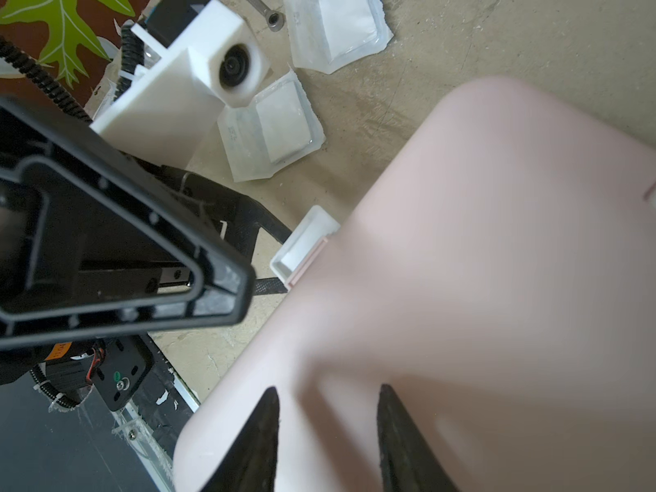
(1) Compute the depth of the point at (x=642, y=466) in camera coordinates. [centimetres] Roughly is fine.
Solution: About 7 centimetres
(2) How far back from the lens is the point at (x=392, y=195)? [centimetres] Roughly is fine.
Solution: About 11 centimetres
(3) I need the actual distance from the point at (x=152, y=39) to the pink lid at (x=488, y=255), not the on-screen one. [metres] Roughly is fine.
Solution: About 0.16 metres
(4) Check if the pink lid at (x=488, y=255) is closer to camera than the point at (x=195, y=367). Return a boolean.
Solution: True
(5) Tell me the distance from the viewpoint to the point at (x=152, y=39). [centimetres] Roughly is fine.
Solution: About 12 centimetres
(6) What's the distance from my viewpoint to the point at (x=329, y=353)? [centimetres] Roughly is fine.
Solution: About 10 centimetres
